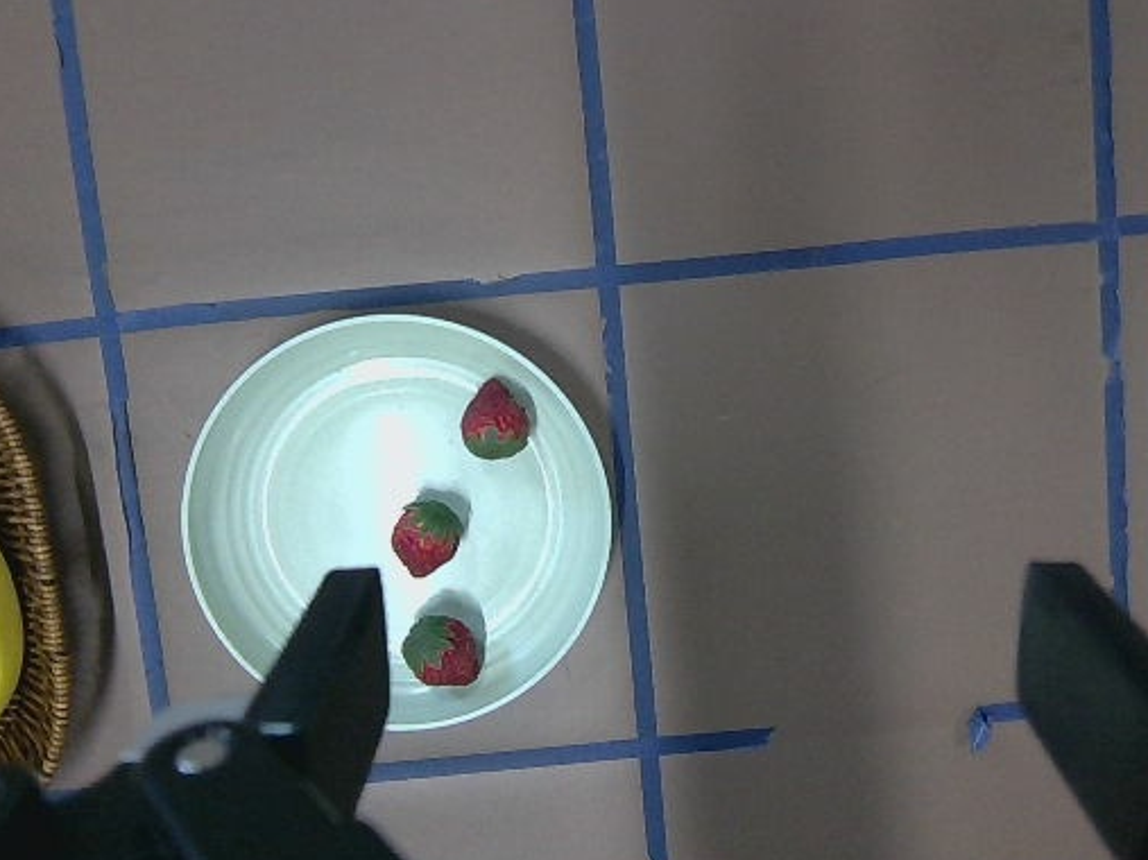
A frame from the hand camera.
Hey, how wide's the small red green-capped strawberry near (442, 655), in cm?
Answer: Roughly 3.7 cm
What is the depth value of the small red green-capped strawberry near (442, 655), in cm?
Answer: Roughly 49.0 cm
